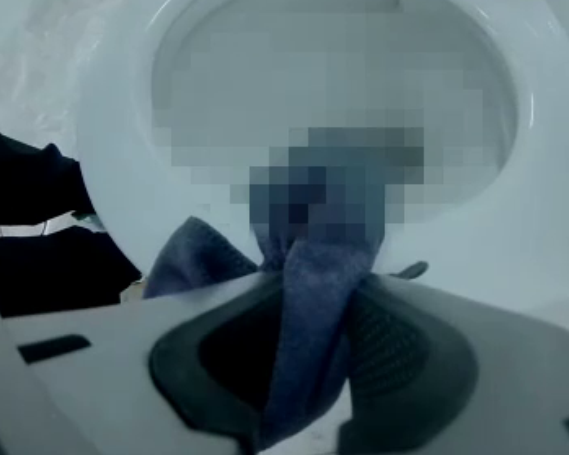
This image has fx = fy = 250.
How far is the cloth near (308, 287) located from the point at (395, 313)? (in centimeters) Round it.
3 cm

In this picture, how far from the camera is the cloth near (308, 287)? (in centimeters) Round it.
10 cm

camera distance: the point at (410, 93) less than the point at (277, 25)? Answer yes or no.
no

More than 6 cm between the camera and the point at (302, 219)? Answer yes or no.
yes

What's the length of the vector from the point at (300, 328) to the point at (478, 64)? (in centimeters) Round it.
33 cm

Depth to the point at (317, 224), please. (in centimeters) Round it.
11 cm

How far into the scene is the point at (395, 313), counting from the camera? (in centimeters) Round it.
8 cm

